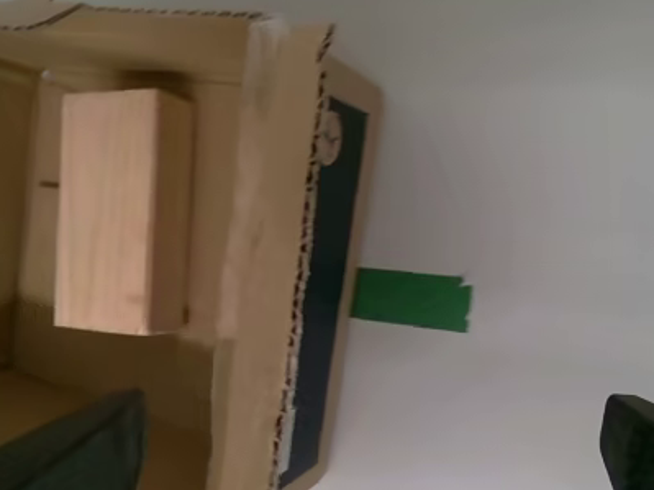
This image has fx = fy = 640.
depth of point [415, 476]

30.8 centimetres

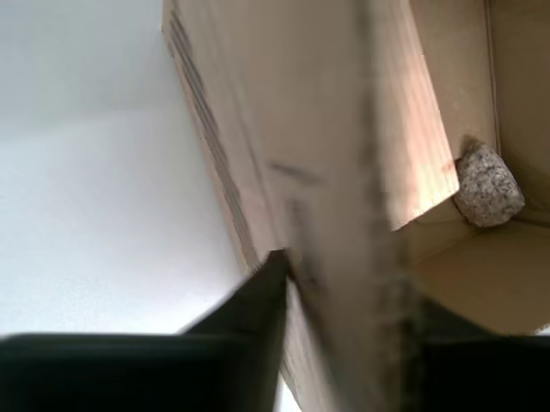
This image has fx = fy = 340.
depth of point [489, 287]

21.0 centimetres

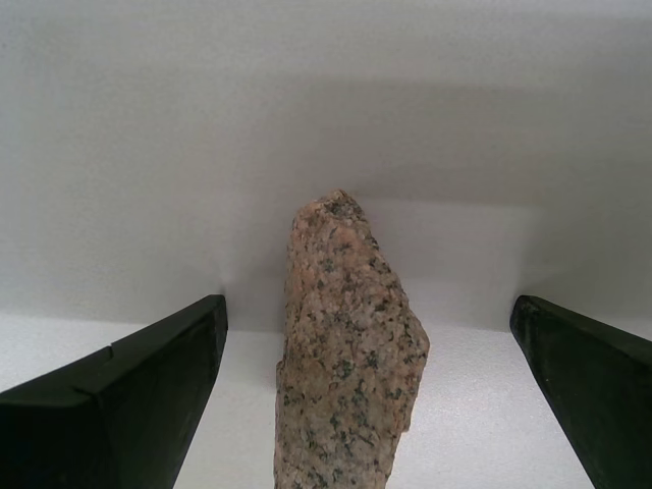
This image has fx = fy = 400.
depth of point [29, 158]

10.8 centimetres

